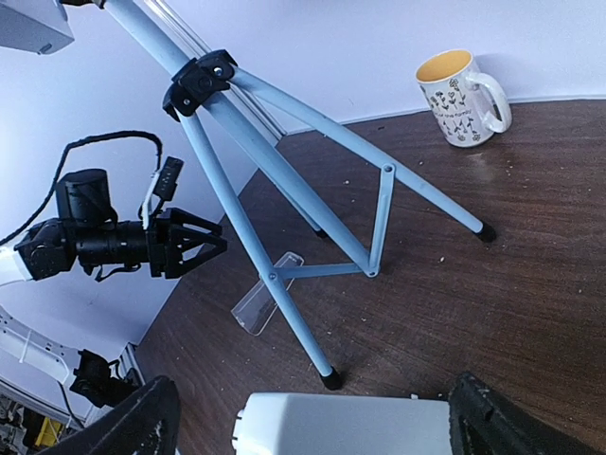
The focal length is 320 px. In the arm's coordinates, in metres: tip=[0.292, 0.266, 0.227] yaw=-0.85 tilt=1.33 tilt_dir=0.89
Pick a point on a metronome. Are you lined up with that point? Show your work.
Metronome: pixel (341, 427)
Spot straight below the gripper: (462, 446)
Gap right in the image ≈ -0.019 m
Gap up in the image ≈ 0.002 m
Image right, in the arm's axes = (cos(yaw), sin(yaw)) = (cos(-0.85), sin(-0.85)) = (0.660, -0.751)
Image up, in the arm's axes = (-sin(yaw), cos(yaw)) = (0.751, 0.660)
Move = gap right × image right + gap up × image up = -0.019 × (0.660, -0.751) + 0.002 × (0.751, 0.660) = (-0.011, 0.016) m
Target = tip + move = (0.292, 0.266) + (-0.011, 0.016) = (0.281, 0.282) m
Length of the move = √((-0.011)² + 0.016²) = 0.019 m
Lined up (within 0.02 m)? 0.019 < 0.02, so yes
